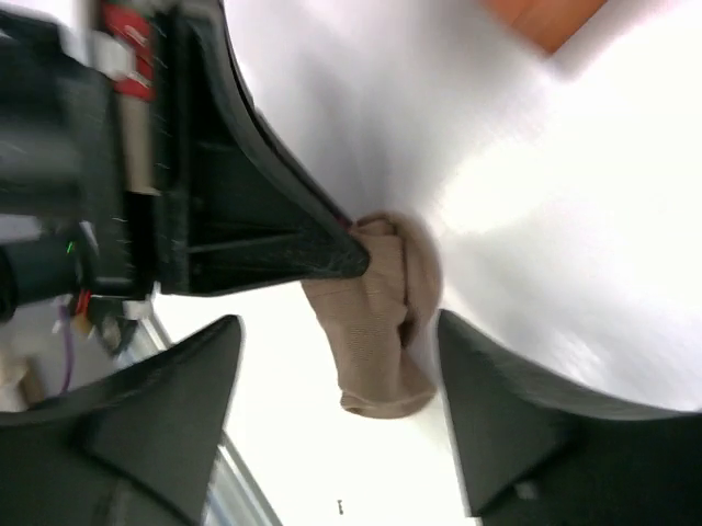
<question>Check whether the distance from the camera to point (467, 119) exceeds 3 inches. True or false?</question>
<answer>true</answer>
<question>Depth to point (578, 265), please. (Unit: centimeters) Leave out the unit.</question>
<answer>15.8</answer>
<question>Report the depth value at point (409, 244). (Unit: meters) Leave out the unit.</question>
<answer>0.197</answer>
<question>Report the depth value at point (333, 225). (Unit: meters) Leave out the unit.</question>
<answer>0.172</answer>
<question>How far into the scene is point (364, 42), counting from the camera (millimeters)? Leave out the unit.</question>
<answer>190</answer>
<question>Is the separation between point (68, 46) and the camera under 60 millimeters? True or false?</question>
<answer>false</answer>
